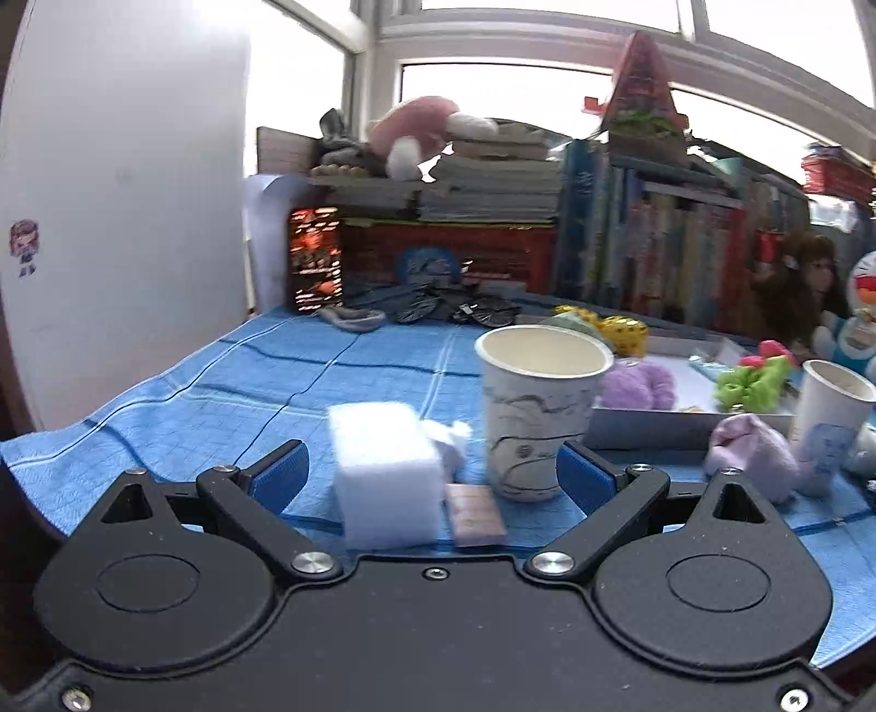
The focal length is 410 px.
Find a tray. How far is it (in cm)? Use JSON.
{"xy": [645, 424], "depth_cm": 26.2}
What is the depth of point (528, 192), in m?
0.564
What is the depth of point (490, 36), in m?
0.679
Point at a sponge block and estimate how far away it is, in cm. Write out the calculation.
Position in the image: (386, 471)
Edge pixels: (334, 478), (443, 470)
Apparent span = √((443 - 334)² + (478 - 470)²) = 109 px
Actual span ≈ 4.9 cm
Depth = focal length × actual span / apparent span = 410 × 4.9 / 109 = 18.4 cm
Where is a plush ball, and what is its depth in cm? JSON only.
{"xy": [640, 384], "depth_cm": 31.7}
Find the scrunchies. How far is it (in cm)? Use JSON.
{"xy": [755, 378], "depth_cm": 31.0}
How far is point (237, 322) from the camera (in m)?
0.469
